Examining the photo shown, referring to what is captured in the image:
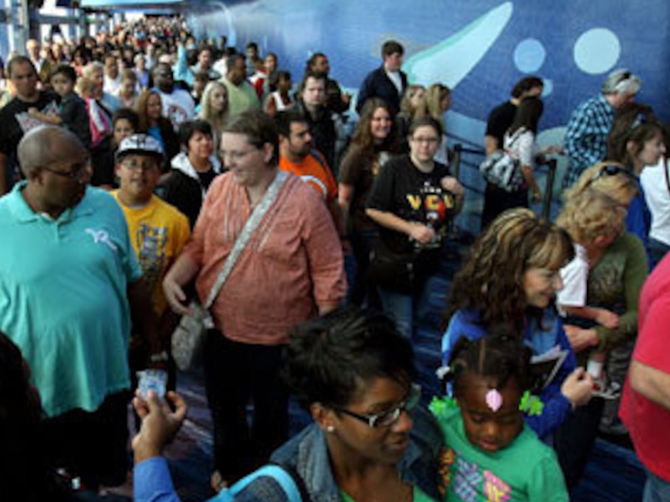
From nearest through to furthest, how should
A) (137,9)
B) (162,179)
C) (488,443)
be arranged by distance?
(488,443) < (162,179) < (137,9)

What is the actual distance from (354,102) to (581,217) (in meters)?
8.74

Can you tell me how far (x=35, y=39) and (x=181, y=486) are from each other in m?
13.8

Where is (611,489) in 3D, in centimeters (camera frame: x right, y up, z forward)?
(146, -127, 356)

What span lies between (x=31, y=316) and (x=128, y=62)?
37.7 feet

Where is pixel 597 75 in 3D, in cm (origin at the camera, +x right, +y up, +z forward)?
(299, 201, 782)

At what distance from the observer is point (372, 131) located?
4618 millimetres

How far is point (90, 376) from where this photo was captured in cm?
240

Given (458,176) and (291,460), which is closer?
(291,460)

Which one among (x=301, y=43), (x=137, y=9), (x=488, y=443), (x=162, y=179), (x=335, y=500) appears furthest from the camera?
(x=137, y=9)

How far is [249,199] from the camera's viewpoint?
9.30 feet

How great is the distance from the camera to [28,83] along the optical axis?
18.5ft

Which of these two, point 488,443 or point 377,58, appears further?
point 377,58

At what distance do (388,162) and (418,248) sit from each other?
548mm

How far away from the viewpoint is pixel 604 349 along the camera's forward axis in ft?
10.2

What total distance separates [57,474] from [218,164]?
3482 mm

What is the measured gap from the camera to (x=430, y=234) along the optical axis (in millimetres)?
3518

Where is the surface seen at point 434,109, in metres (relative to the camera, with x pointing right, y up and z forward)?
(1.03, 1.48, 7.00)

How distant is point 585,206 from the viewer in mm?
3052

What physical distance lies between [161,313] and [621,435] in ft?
9.15

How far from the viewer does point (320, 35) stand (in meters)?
12.6

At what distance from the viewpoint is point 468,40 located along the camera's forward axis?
356 inches

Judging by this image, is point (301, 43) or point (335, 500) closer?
point (335, 500)
